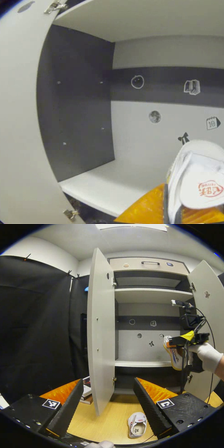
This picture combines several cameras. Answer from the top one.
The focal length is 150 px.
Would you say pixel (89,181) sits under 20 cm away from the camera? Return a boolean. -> False
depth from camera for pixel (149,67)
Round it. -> Approximately 38 cm.
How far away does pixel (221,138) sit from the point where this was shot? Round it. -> Approximately 29 cm.
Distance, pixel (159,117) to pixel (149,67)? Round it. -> Approximately 16 cm.
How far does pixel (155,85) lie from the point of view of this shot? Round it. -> Approximately 37 cm.
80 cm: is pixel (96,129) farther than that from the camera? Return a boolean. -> False
